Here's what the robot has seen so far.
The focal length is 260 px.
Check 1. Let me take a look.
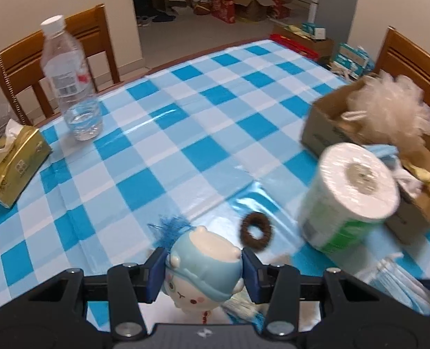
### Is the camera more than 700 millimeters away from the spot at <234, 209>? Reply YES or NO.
NO.

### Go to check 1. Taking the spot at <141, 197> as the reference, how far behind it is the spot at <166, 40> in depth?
2075 millimeters.

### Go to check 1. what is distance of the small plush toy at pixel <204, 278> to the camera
123 millimeters.

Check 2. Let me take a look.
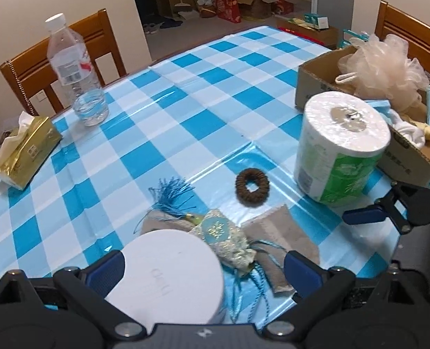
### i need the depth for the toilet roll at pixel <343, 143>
226 millimeters.

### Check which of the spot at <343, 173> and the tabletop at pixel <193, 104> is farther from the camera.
The tabletop at pixel <193, 104>.

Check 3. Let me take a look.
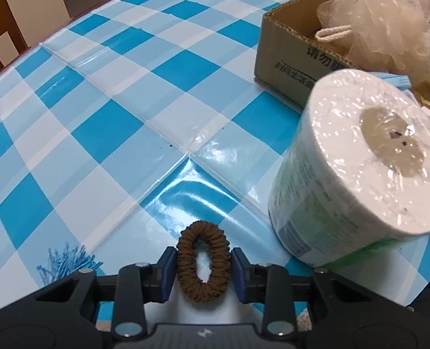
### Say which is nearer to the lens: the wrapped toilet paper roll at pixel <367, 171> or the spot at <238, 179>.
The wrapped toilet paper roll at pixel <367, 171>.

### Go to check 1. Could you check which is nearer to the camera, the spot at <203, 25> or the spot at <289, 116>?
The spot at <289, 116>.

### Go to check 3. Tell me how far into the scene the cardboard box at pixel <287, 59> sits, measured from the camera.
210 millimeters.

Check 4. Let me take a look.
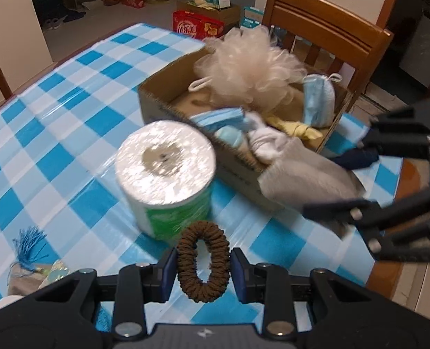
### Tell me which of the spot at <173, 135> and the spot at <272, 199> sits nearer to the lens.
The spot at <272, 199>.

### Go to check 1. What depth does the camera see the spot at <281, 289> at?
80 millimeters.

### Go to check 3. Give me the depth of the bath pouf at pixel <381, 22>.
188 millimeters.

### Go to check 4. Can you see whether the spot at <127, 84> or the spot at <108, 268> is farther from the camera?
The spot at <127, 84>.

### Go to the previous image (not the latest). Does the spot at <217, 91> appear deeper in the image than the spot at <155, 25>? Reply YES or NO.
NO.

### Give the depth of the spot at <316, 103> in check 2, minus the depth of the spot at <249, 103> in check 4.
-106 millimeters.

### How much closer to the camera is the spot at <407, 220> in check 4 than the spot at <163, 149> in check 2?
259 millimeters.

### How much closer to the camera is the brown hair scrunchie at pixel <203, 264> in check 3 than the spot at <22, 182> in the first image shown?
169 millimeters.

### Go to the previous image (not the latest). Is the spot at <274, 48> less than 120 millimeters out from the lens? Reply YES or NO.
NO.

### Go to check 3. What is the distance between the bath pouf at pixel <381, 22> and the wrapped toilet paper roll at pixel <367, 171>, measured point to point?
207 millimeters.

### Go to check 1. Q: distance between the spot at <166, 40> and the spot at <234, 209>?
2593 millimeters.

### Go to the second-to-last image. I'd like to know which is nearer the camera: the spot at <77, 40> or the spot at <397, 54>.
The spot at <397, 54>.

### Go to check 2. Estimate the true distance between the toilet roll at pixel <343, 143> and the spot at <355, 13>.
1913 millimeters.

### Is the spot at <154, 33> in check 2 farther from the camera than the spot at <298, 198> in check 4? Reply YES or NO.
YES.

